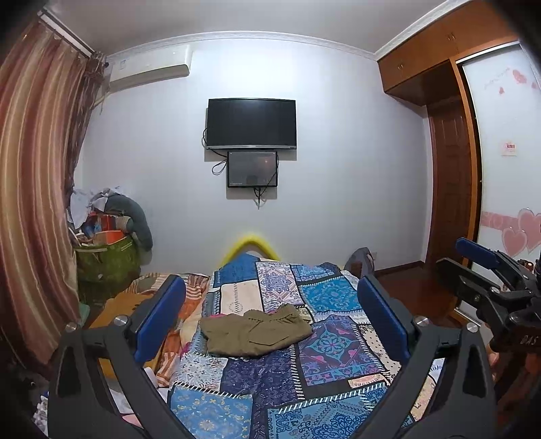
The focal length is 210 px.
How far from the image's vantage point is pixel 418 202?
199.5 centimetres

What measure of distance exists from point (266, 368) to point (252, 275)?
52.0cm

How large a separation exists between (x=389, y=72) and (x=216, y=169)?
6.807 feet

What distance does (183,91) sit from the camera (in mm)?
1469

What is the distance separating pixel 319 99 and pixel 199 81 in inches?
43.30

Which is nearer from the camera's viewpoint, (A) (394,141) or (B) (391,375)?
(B) (391,375)

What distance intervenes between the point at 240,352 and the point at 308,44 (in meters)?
2.432

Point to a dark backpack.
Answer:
[363, 260]

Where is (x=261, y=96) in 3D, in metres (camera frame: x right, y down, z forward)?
(-0.090, -1.045, 1.578)

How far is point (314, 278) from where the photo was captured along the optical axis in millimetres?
918

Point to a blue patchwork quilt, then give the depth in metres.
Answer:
(338, 341), 0.465 metres

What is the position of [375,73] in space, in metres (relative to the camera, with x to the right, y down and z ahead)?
(1.156, -1.608, 1.690)

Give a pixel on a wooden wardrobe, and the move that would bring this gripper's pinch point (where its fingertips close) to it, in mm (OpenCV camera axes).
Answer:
(450, 203), offset (1966, -193, 1520)

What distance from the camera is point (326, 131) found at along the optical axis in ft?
5.600

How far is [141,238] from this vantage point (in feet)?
4.801

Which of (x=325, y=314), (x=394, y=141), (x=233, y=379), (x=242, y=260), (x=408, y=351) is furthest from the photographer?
(x=394, y=141)

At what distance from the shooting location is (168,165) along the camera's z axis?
1550 millimetres

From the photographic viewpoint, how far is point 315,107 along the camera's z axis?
1.659m

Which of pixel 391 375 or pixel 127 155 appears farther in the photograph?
pixel 127 155

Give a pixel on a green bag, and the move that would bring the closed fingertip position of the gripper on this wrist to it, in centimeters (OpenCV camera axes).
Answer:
(105, 263), offset (-119.1, 29.8, 97.5)

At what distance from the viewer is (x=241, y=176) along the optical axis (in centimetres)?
158.5
